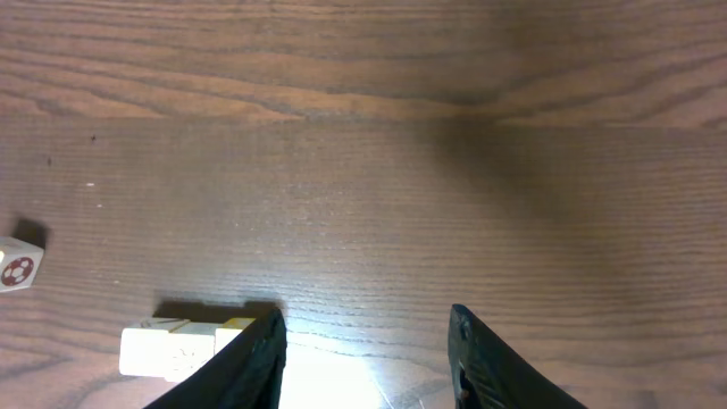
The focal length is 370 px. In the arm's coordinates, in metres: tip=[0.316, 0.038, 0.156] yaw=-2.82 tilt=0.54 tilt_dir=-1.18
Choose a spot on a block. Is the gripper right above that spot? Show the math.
Block: pixel (21, 255)
Going straight down, the gripper lands at: (370, 278)
Gap right in the picture ≈ -0.243 m
Gap up in the picture ≈ 0.015 m
Picture right, in the arm's axes = (cos(yaw), sin(yaw)) = (cos(-2.82), sin(-2.82)) = (-0.949, -0.316)
Picture up, in the arm's axes = (-sin(yaw), cos(yaw)) = (0.316, -0.949)
Move = gap right × picture right + gap up × picture up = -0.243 × (-0.949, -0.316) + 0.015 × (0.316, -0.949) = (0.235, 0.063) m
Goal = tip + move = (0.316, 0.038) + (0.235, 0.063) = (0.551, 0.101) m
Length of the move = √(0.235² + 0.063²) = 0.243 m
Lined up (within 0.02 m)? 0.243 ≥ 0.02, so no
